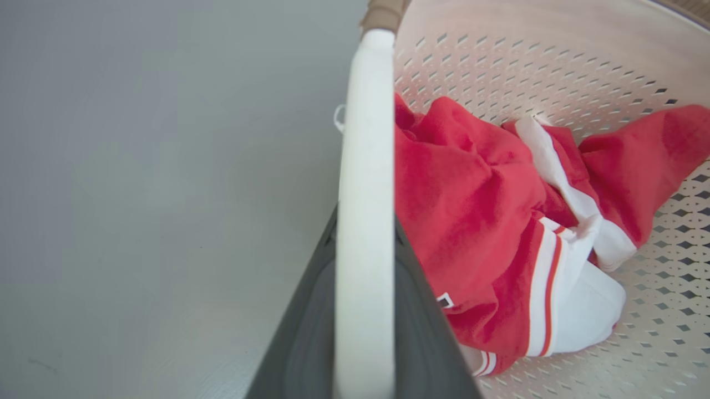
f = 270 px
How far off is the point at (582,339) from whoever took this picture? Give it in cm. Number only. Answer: 16.5
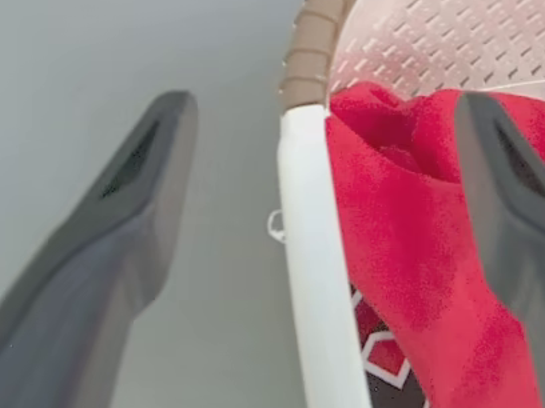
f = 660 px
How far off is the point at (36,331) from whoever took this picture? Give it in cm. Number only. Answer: 7.3
